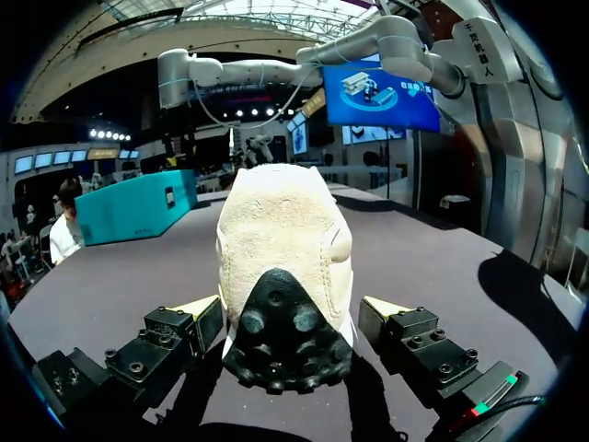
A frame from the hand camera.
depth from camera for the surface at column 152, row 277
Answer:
0.209m
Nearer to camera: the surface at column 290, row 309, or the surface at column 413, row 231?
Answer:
the surface at column 290, row 309
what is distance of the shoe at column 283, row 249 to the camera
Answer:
0.082m
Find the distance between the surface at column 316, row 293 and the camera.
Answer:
0.081m
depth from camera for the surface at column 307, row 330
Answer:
0.072m
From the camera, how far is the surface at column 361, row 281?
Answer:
0.194m
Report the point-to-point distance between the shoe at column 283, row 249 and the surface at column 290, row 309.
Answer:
0.026m
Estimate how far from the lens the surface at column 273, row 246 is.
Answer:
0.082m
